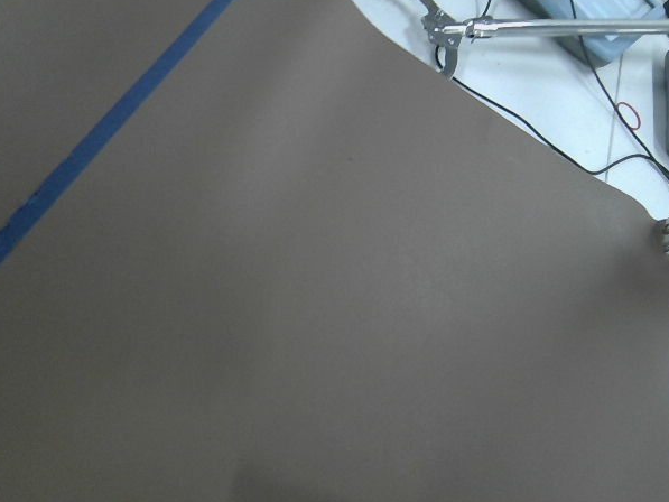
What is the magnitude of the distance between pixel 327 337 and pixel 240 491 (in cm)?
8.3

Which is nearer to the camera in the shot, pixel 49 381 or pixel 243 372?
pixel 49 381

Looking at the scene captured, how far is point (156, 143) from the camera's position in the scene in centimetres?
27.4

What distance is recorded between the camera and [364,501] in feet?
0.797

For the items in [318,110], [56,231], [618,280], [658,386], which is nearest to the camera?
[56,231]

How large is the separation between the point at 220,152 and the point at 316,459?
6.60 inches

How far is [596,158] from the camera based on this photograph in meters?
0.612

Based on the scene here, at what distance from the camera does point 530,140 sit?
1.315 ft

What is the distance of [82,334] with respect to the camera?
0.224 metres

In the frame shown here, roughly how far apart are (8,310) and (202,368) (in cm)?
8.4

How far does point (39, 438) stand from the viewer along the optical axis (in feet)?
0.664

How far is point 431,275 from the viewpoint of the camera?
313mm

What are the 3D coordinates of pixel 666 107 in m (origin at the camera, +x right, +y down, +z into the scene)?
(0.459, -0.199, 0.725)

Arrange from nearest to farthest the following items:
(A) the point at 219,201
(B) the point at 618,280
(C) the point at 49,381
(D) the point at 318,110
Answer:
(C) the point at 49,381
(A) the point at 219,201
(D) the point at 318,110
(B) the point at 618,280

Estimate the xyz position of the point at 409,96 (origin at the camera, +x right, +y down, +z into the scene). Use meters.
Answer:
(0.052, -0.108, 0.367)

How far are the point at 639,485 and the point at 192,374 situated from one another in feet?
0.893

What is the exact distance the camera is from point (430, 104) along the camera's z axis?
1.222ft

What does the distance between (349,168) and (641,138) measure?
0.525 m

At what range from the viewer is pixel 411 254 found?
1.027 ft

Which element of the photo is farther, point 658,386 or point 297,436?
point 658,386

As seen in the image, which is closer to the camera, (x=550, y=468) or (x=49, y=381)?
(x=49, y=381)

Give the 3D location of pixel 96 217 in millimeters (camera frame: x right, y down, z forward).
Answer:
(-113, -16, 246)

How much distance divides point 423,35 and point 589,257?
318 mm
